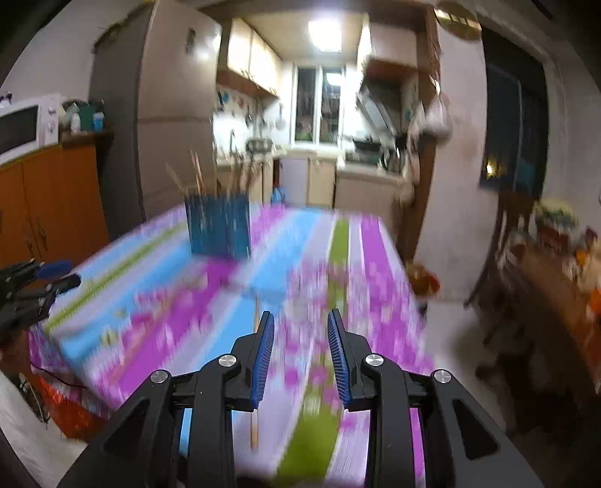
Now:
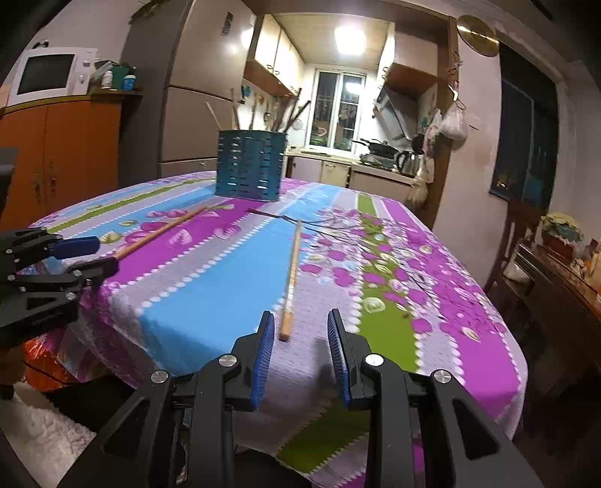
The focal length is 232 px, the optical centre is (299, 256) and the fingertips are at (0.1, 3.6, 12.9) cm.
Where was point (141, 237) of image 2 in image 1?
[133, 339]
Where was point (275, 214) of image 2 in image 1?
[245, 286]
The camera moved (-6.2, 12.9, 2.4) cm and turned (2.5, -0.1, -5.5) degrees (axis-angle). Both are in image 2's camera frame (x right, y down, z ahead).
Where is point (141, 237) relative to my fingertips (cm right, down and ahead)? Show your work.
Same point in image 1: (133, 339)
Lens distortion: too large to triangulate
Depth by eye ≈ 23.1 cm
Right of the camera ≈ -19.0 cm
Down from the camera ≈ -2.2 cm
Offset = (right, down, depth) - fingertips = (-19.0, -2.2, 23.1) - (0.1, 3.6, 12.9) = (-19.1, -5.8, 10.2) cm
Is that point where the fingertips would close? no
